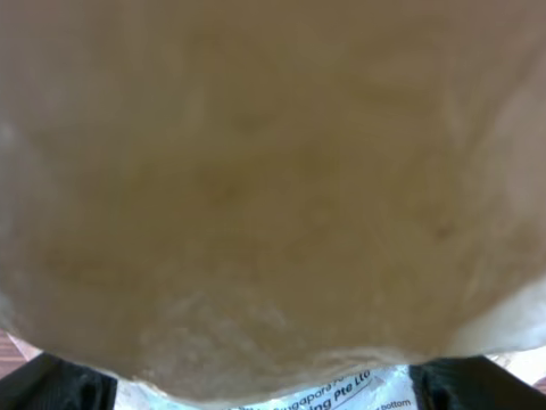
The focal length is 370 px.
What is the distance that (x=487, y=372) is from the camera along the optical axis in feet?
0.218

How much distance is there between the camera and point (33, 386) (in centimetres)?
6.0

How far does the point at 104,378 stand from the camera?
8.3 cm

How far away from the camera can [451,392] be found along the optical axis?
74mm

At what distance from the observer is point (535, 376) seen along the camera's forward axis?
125 mm
